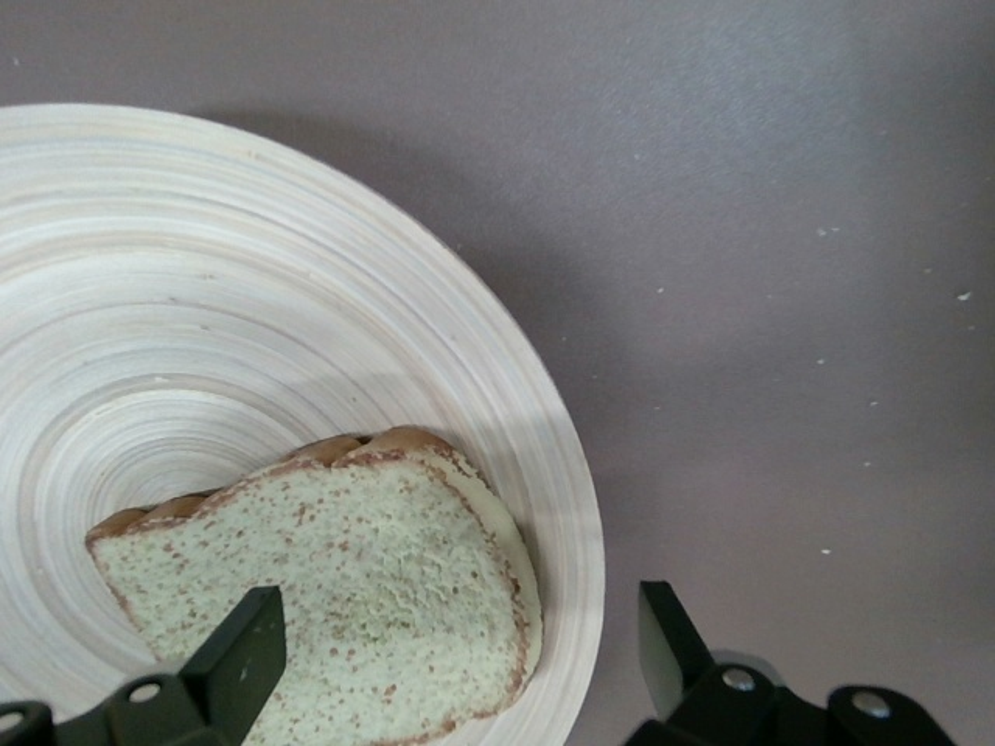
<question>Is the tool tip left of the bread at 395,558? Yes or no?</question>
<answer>No</answer>
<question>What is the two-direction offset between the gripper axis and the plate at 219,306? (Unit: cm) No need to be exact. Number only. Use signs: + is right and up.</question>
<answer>[-8, 8]</answer>
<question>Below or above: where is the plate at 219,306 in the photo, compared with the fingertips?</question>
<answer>Above</answer>
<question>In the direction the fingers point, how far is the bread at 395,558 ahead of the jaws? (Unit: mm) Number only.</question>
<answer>27</answer>
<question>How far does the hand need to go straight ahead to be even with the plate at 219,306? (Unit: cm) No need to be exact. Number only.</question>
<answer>4</answer>
